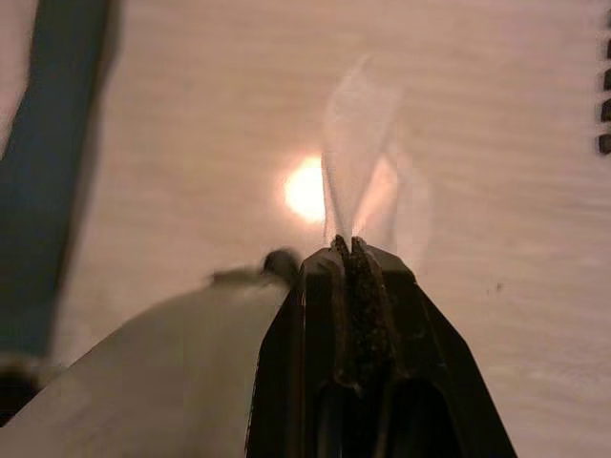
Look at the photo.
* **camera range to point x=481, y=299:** 62.9 centimetres
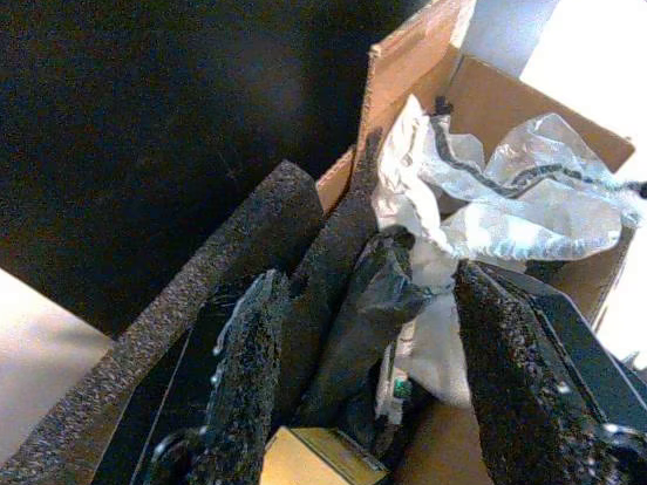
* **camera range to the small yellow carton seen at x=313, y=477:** 34.2 centimetres
